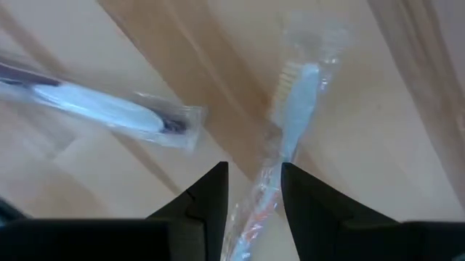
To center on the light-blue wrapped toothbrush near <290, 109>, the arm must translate right.
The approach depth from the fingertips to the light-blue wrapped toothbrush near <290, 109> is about 0.6 in.
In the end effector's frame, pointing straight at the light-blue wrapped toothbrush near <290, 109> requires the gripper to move up.
